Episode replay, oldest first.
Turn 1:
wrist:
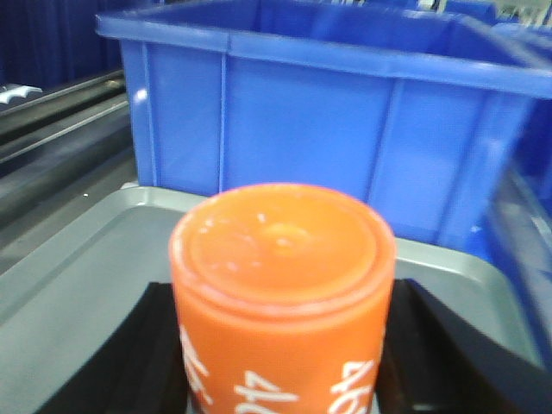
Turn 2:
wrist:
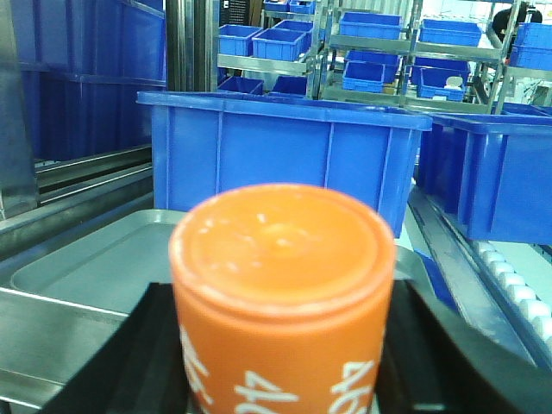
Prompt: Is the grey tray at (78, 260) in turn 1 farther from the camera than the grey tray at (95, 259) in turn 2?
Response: No

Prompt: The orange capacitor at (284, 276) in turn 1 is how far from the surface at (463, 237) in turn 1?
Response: 34.1 centimeters

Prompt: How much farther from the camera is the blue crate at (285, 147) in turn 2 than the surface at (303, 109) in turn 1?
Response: 17.1 centimeters

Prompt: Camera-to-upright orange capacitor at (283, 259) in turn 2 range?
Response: 8.0 centimeters

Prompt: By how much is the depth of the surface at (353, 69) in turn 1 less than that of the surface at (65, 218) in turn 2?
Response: 21.2 centimeters

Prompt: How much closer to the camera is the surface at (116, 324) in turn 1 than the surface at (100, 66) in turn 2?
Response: 59.8 centimeters

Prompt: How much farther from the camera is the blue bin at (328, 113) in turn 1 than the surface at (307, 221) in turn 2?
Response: 25.7 centimeters

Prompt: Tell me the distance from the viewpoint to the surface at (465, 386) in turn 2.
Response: 7.3 centimeters

